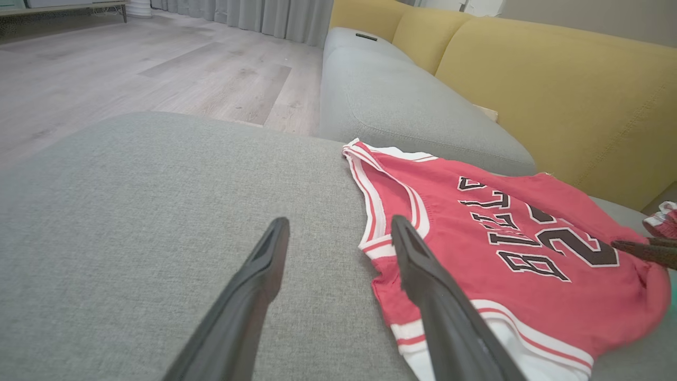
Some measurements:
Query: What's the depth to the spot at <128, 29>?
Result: The distance from the camera to the spot at <128, 29> is 196.0 centimetres.
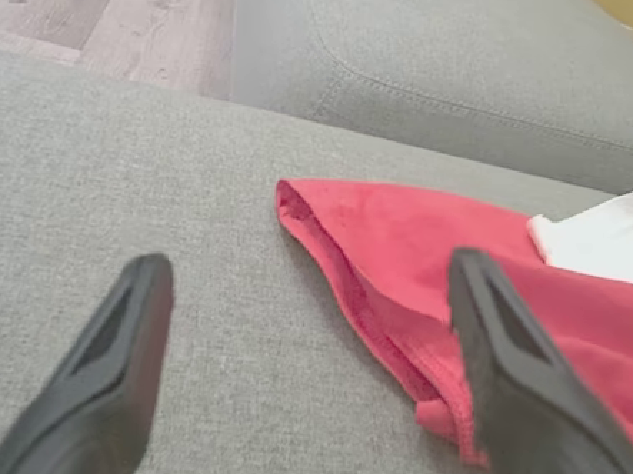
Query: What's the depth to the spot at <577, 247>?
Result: The distance from the camera to the spot at <577, 247> is 31.6 centimetres.
